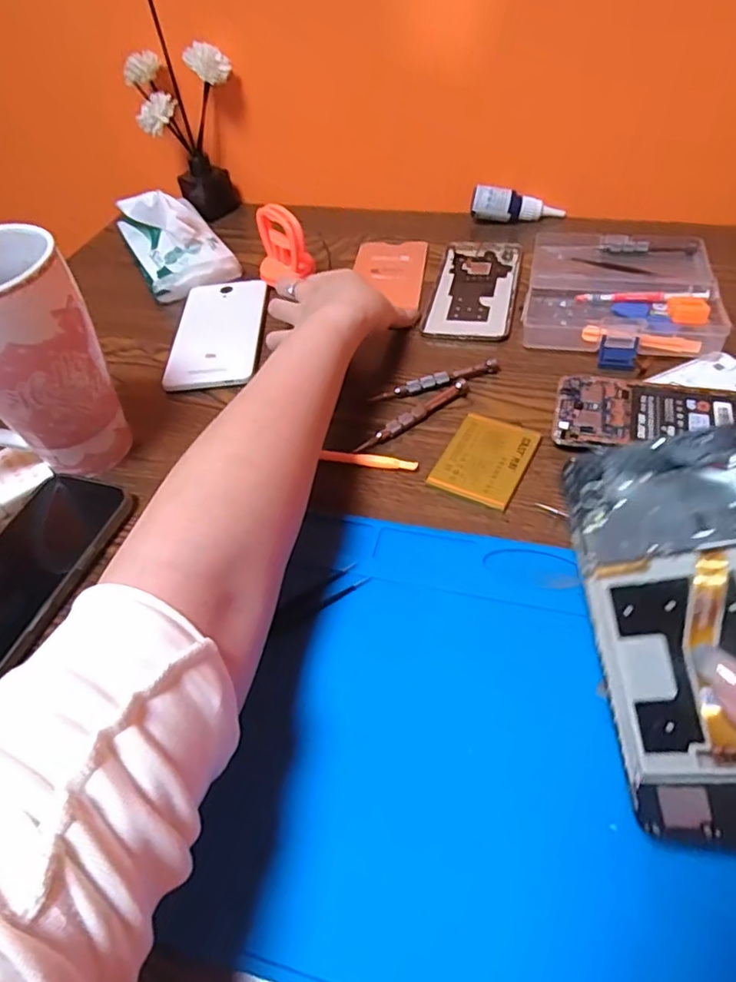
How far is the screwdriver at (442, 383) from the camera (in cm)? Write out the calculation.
Edge pixels: (368, 401), (498, 363)
Actual span across the view ≈ 10.5 cm
Span in the image = sqrt((498 - 368)^2 + (401 - 363)^2) = 135 px
Focal length ≈ 590 px
Distance from the camera = focal length * actual span / span in the image = 590 * 10.5 / 135 = 45.9 cm
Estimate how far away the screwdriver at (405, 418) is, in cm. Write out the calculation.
Edge pixels: (355, 453), (468, 383)
Actual span across the view ≈ 9.7 cm
Span in the image = sqrt((468 - 355)^2 + (453 - 383)^2) = 133 px
Distance from the camera = focal length * actual span / span in the image = 590 * 9.7 / 133 = 43.0 cm
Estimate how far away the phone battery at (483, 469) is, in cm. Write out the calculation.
Edge pixels: (503, 421), (464, 499)
Actual span across the view ≈ 5.9 cm
Span in the image = sqrt((503 - 464)^2 + (499 - 421)^2) = 87 px
Distance from the camera = focal length * actual span / span in the image = 590 * 5.9 / 87 = 40.0 cm
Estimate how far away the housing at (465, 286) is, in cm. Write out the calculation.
Edge pixels: (423, 333), (518, 248)
Actual span across the view ≈ 11.8 cm
Span in the image = sqrt((518 - 423)^2 + (333 - 248)^2) = 127 px
Distance from the camera = focal length * actual span / span in the image = 590 * 11.8 / 127 = 54.8 cm
